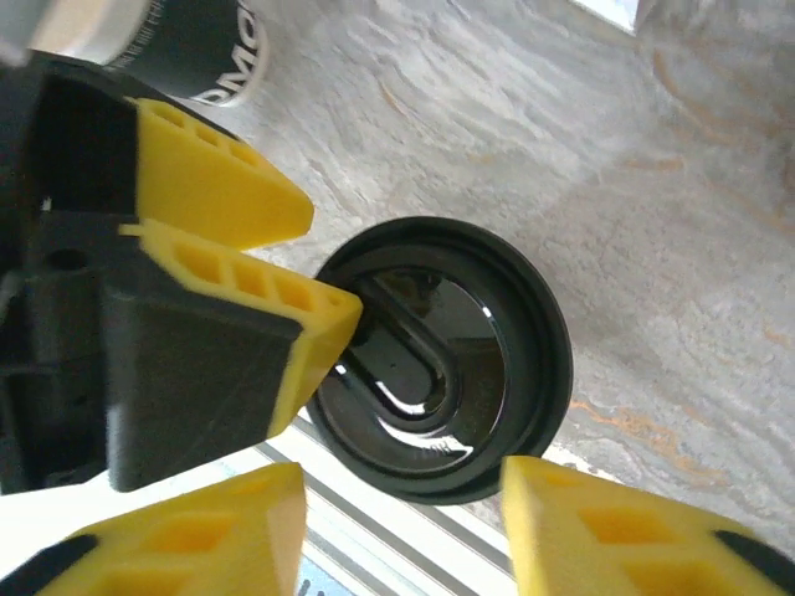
Question: The dark cup at (185, 51) is how far from the camera? In cm, please. Tell me briefly.
Answer: In this image, the depth of the dark cup at (185, 51) is roughly 23.5 cm.

Question: left or right to line up w/ the dark cup at (185, 51)? Tell me briefly.
Answer: To reach the dark cup at (185, 51), the hand has to go left.

